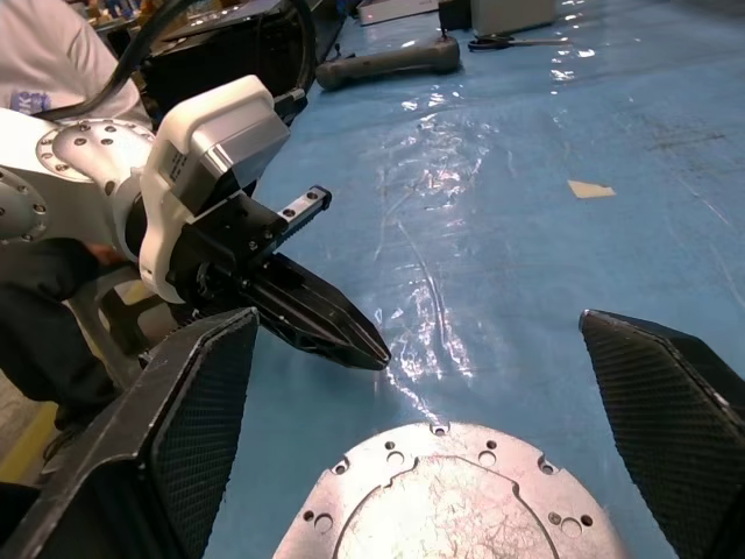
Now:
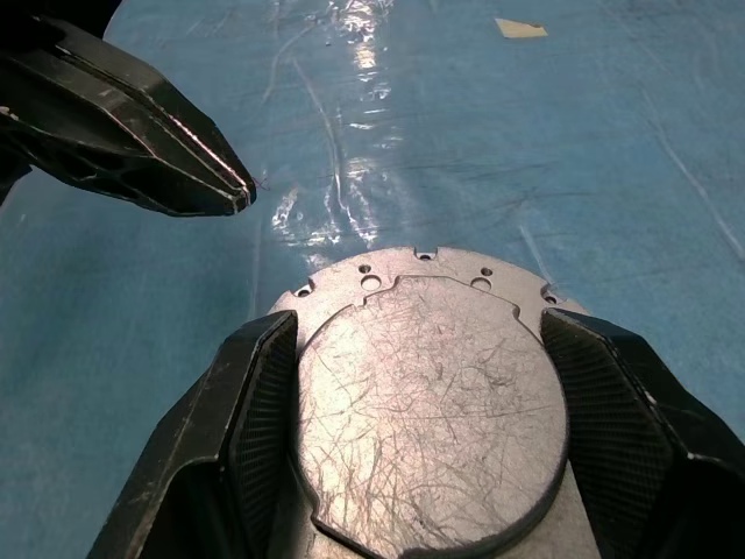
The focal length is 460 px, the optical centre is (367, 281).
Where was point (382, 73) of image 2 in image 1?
[472, 232]
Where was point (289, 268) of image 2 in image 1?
[403, 402]
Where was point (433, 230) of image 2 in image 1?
[524, 372]
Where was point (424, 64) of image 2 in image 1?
[508, 224]
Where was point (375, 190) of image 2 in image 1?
[472, 336]
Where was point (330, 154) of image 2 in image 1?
[432, 303]
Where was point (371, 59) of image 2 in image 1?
[462, 220]
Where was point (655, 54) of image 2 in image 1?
[719, 209]
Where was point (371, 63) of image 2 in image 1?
[462, 223]
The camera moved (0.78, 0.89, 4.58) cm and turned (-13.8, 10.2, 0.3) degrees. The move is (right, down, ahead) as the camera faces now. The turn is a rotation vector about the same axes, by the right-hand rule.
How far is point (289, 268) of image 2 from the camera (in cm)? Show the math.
Same point in image 1: (403, 402)
Lens distortion: small
With the camera's turn undone = (403, 402) rotated by (13.8, -10.2, -0.3) degrees = (321, 288)
Disparity in x = 321 - 289 = 32 px
Pixels from centre = 321 - 367 = -46 px
Depth = (focal length * move right - pixels from centre * move ahead) / disparity = (460 * 0.78 - (-46) * 4.58) / 32 = (358.8 - (-210.68)) / 32 = 569.48 / 32 = 17.8 cm
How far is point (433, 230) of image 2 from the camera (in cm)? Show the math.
Same point in image 1: (524, 372)
Lens distortion: small
With the camera's turn undone = (524, 372) rotated by (13.8, -10.2, -0.3) degrees = (435, 258)
Disparity in y = 258 - 230 = 28 px
Pixels from centre = 258 - 281 = -23 px
Depth = (focal length * move down - pixels from centre * move ahead) / disparity = (460 * 0.89 - (-23) * 4.58) / 28 = (409.4 - (-105.34)) / 28 = 514.74 / 28 = 18.4 cm
